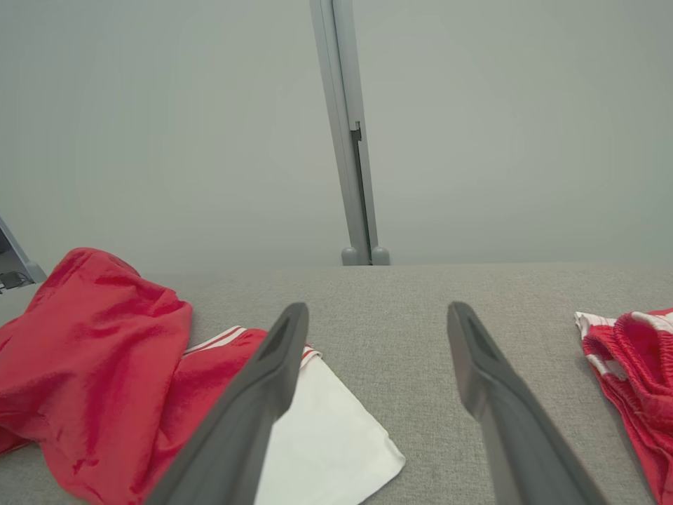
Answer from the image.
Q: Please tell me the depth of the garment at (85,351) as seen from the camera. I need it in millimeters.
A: ~272 mm
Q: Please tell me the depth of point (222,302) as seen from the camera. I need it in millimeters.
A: ~422 mm
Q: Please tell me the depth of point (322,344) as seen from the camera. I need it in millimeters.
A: ~318 mm
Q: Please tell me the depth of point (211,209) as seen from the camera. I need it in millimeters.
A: ~850 mm
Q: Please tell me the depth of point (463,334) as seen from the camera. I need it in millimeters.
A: ~87 mm
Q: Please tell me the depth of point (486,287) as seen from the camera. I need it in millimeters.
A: ~370 mm
